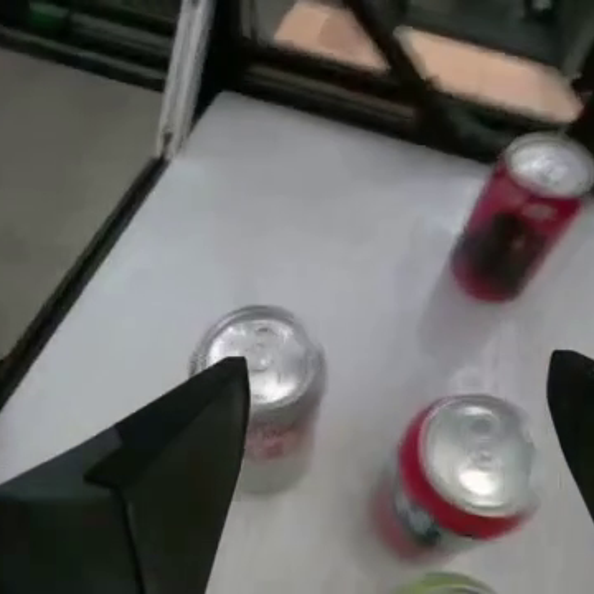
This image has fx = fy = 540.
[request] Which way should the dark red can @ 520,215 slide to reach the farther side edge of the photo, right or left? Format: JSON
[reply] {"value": "left"}
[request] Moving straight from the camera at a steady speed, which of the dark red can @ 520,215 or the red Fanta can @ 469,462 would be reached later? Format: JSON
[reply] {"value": "the dark red can"}
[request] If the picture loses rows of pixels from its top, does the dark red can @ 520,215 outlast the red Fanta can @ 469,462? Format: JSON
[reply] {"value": "no"}
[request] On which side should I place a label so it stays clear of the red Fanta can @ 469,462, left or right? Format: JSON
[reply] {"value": "left"}
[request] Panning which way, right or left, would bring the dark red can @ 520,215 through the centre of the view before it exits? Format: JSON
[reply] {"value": "right"}
